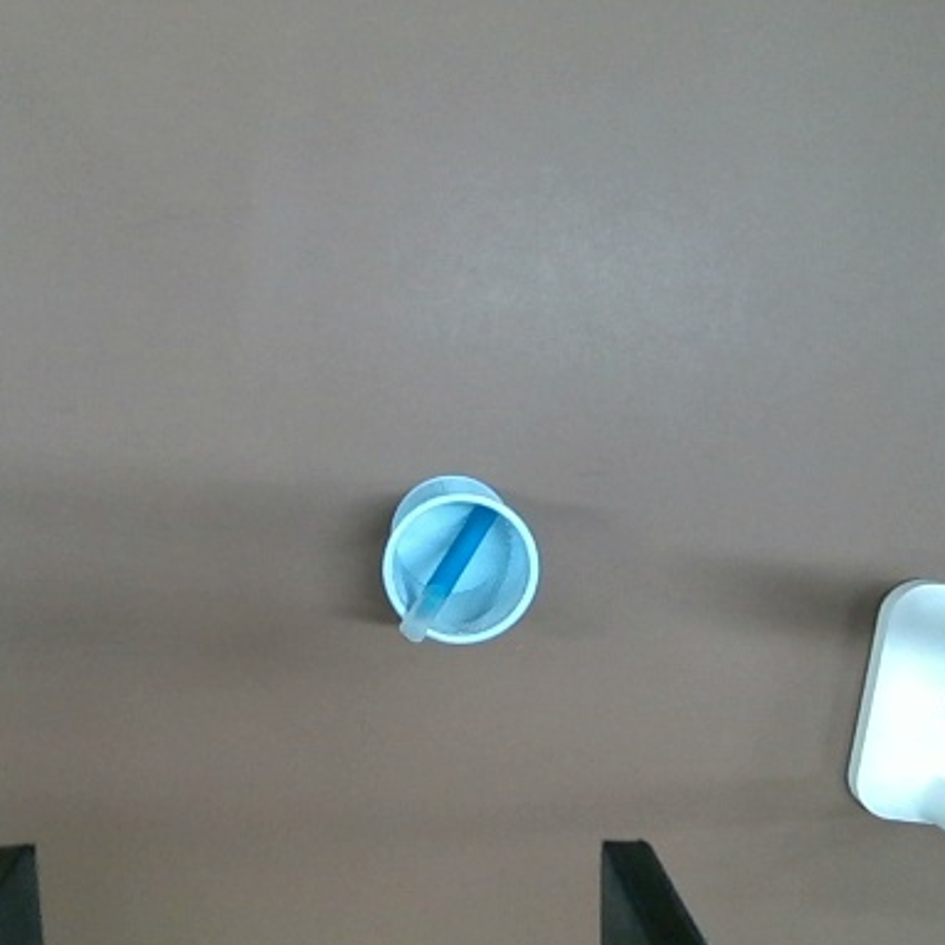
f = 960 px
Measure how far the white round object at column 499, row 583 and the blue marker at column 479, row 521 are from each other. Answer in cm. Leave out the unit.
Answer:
4.2
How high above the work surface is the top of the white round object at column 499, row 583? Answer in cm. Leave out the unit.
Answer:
9.4
